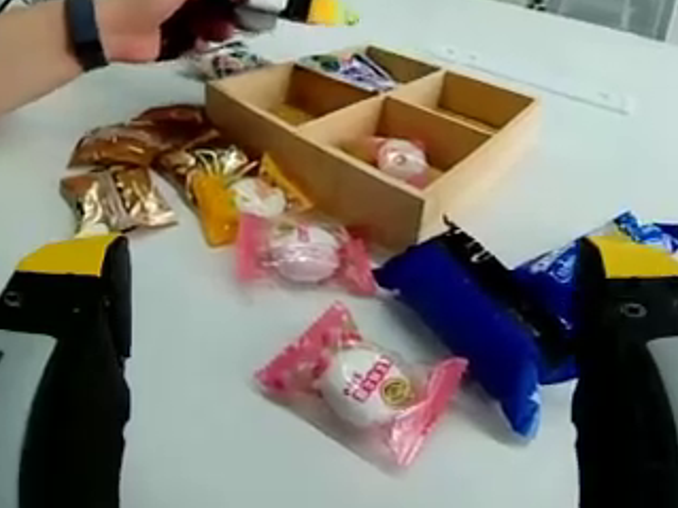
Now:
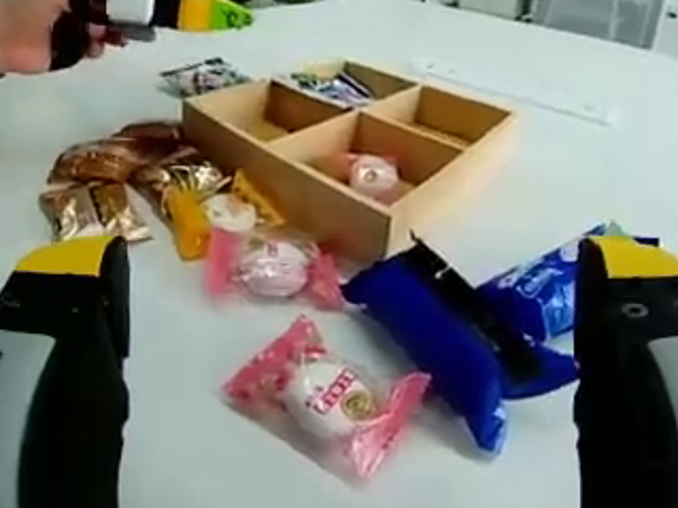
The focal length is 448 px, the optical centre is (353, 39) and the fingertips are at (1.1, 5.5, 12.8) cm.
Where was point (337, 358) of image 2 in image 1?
[373, 344]
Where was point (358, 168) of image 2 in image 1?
[386, 152]
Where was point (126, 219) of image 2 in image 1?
[151, 204]
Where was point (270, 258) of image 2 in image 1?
[301, 243]
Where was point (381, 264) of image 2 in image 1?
[414, 249]
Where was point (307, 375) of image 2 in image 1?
[344, 362]
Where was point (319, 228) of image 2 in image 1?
[349, 213]
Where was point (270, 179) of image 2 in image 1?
[298, 163]
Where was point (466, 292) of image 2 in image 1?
[504, 275]
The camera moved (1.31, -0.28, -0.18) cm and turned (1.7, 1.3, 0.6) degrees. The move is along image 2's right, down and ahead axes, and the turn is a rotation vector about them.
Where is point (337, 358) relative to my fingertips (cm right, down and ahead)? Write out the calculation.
Same point in image 1: (373, 344)
Lens distortion: too large to triangulate
Estimated depth ≈ 15.4 cm
Right of the camera ≈ -0.7 cm
Down from the camera ≈ 13.5 cm
From the fingertips = (right, down, depth) − fingertips = (-0.7, 13.5, 15.4) − (1.1, 5.5, 12.8) = (-1.8, 8.0, 2.6) cm
Would the fingertips close on that exact spot? no
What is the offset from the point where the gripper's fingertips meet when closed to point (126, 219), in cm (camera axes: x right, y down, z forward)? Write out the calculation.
Same point in image 1: (151, 204)
Lens distortion: too large to triangulate
Estimated depth ≈ 23.4 cm
Right of the camera ≈ -14.0 cm
Down from the camera ≈ 11.1 cm
From the fingertips = (right, down, depth) − fingertips = (-14.0, 11.1, 23.4) − (1.1, 5.5, 12.8) = (-15.1, 5.6, 10.6) cm
Would the fingertips close on that exact spot? no
